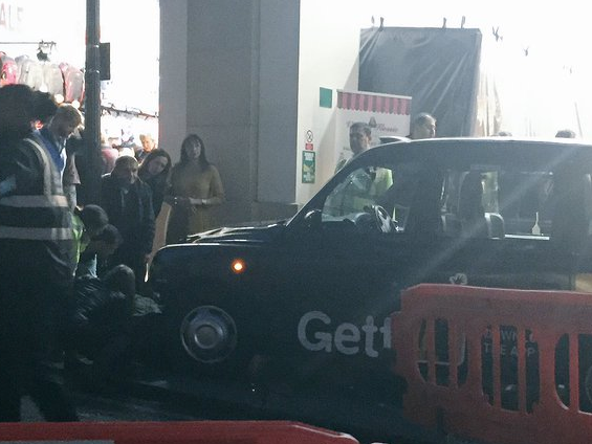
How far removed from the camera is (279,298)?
7194mm

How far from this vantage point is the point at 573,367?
5238 millimetres

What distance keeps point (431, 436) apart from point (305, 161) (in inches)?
288

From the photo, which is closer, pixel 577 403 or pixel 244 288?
pixel 577 403

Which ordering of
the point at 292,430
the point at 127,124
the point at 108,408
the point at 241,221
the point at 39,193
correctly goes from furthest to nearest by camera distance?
1. the point at 127,124
2. the point at 241,221
3. the point at 108,408
4. the point at 39,193
5. the point at 292,430

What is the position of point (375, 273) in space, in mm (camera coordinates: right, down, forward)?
(473, 308, 6806)

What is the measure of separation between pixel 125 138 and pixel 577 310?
16.7 m

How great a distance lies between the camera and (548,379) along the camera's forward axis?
5327 mm

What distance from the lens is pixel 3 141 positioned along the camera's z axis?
5219 millimetres

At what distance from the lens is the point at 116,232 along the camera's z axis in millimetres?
8022

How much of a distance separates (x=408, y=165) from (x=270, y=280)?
3.75ft

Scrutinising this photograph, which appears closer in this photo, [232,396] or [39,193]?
[39,193]

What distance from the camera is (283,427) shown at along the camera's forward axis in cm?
224

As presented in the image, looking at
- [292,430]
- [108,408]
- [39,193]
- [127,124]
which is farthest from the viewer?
[127,124]

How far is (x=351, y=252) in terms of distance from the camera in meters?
6.94

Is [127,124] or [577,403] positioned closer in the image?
[577,403]

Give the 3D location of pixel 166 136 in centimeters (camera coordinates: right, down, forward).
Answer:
(-157, -103, 1420)

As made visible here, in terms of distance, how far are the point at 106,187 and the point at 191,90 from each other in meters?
4.29

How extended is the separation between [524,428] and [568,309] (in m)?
0.65

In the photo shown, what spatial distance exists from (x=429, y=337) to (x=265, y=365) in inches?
65.1

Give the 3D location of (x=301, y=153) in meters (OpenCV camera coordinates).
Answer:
(0.06, -0.78, 13.25)

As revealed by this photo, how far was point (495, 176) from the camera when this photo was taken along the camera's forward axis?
6.58m

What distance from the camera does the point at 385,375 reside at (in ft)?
22.2
